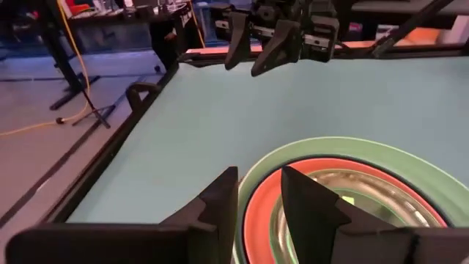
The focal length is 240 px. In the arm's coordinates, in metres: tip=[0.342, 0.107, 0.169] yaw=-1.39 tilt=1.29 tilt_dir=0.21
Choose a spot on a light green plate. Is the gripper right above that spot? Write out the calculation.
Light green plate: at (442, 188)
Spot straight below the gripper: below the image
Error right in the image ≈ 0.206 m
Error up in the image ≈ 0.101 m
Image right, in the arm's axes = (cos(yaw), sin(yaw)) = (cos(-1.39), sin(-1.39)) = (0.180, -0.984)
Image up, in the arm's axes = (-sin(yaw), cos(yaw)) = (0.984, 0.180)
Move = error right × image right + error up × image up = 0.206 × (0.180, -0.984) + 0.101 × (0.984, 0.180) = (0.136, -0.185) m
Target = tip + move = (0.342, 0.107) + (0.136, -0.185) = (0.478, -0.078) m
Distance to move = √(0.136² + (-0.185)²) = 0.230 m
Lined up (within 0.02 m)? 0.230 ≥ 0.02, so no
